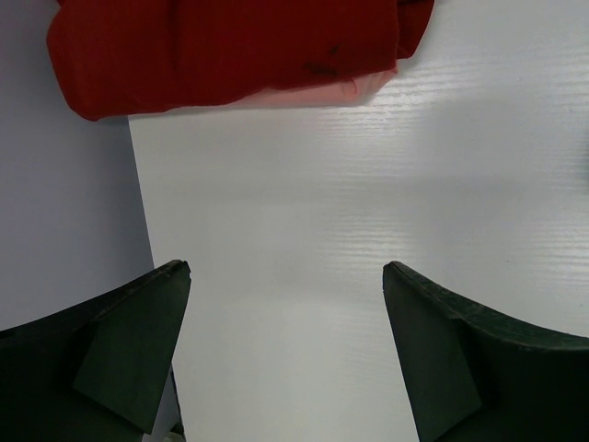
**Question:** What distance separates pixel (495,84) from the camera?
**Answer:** 20.2 cm

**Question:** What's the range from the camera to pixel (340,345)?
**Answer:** 28.3 cm

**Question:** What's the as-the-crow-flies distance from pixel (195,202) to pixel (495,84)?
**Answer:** 22.4 cm

